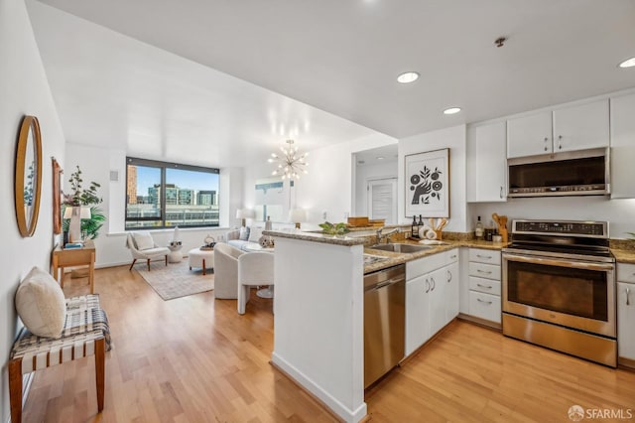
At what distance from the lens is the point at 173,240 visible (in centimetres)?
629

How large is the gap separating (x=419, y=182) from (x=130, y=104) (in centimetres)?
405

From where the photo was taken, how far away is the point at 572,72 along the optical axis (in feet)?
6.86

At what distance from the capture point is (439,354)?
91.1 inches

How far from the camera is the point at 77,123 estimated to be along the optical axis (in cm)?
418

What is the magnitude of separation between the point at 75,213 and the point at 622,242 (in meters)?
7.13

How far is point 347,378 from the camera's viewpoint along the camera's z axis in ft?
5.22

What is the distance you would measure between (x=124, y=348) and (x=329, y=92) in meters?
3.13

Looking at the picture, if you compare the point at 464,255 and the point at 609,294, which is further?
the point at 464,255

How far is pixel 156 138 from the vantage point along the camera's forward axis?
4922mm

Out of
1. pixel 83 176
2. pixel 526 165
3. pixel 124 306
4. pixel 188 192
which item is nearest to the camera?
pixel 526 165

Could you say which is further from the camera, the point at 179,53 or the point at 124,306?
the point at 124,306

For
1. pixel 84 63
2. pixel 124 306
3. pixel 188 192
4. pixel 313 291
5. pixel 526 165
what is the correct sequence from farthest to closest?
pixel 188 192 → pixel 124 306 → pixel 526 165 → pixel 84 63 → pixel 313 291

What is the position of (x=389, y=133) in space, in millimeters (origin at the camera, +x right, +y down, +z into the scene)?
(1035, -1120, 3668)

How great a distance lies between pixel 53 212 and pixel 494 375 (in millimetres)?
5587

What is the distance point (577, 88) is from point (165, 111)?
4.70 meters

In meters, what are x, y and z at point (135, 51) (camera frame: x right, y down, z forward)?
(-1.58, -1.39, 2.21)

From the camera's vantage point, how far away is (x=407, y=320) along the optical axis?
2.12 metres

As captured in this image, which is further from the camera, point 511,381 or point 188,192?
point 188,192

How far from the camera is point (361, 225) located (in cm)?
284

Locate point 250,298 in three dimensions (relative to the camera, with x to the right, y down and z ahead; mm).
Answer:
(-1018, 1320, 3877)

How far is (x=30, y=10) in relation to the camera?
1770 mm

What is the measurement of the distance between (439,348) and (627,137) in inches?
103
